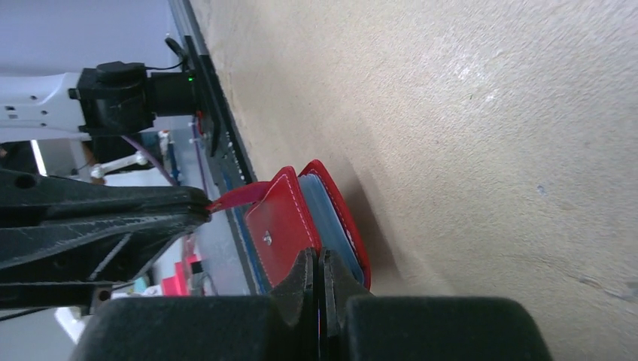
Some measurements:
Can you tell how far the spot at (365,108) is from the camera?
Answer: Approx. 16.6 cm
Can you tell how far the spot at (67,22) is from the camera?
Answer: Approx. 59.8 cm
Can you tell how far the spot at (420,26) is from the camera?
Answer: Approx. 12.8 cm
